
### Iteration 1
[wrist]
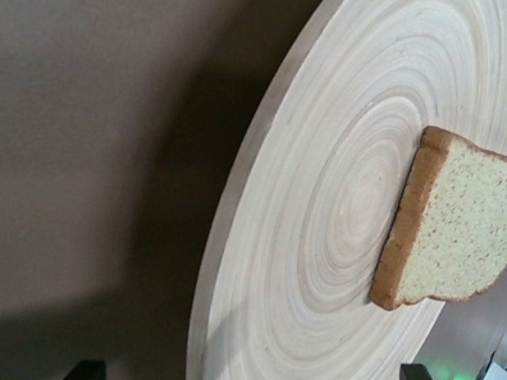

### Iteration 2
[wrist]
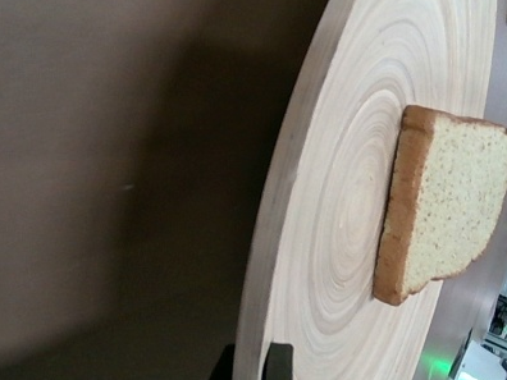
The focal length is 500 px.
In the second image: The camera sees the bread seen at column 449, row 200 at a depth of 290 millimeters.
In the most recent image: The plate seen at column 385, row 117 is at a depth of 234 millimeters.
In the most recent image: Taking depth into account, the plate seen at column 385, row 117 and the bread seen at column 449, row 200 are 88 millimeters apart.
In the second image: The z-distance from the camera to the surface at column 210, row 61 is 159 millimeters.
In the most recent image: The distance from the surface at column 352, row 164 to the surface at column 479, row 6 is 131 millimeters.
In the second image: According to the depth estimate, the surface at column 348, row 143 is 208 millimeters from the camera.
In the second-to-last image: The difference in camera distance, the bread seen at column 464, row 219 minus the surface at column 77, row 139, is 179 millimeters.
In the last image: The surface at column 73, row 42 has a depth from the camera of 119 millimeters.
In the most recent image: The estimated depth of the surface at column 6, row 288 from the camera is 126 millimeters.
